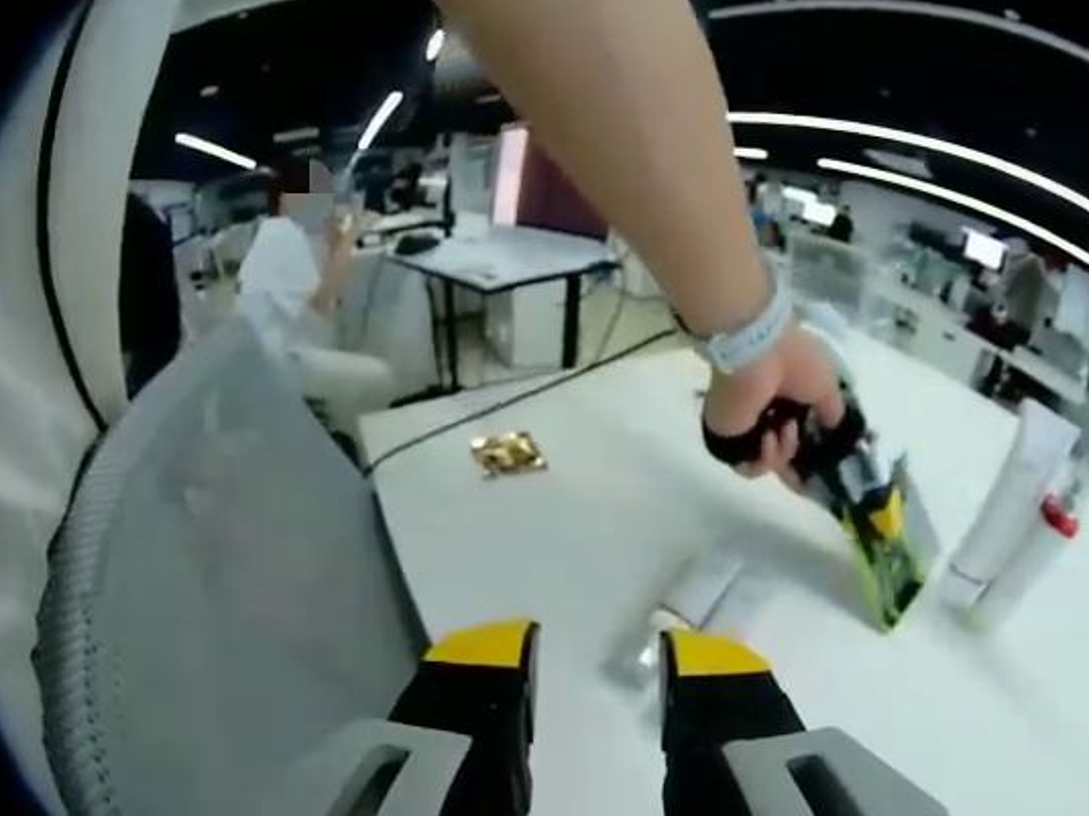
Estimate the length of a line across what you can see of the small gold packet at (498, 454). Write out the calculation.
Real size ≈ 6.2 cm
Edge pixels: (476, 457), (538, 449)
Size in the image = √((538 − 476)² + (457 − 449)²) = 63 px
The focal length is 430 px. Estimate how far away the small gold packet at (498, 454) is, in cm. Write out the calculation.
Depth = focal length × real size ÷ size in the image = 430 × 6.2 ÷ 63 = 42.3 cm
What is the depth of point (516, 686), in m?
0.076
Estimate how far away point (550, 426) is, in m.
0.465
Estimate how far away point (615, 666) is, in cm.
23.5
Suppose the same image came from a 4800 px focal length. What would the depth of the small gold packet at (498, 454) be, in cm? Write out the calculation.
Depth = focal length × real size ÷ size in the image = 4800 × 6.2 ÷ 63 = 472.4 cm
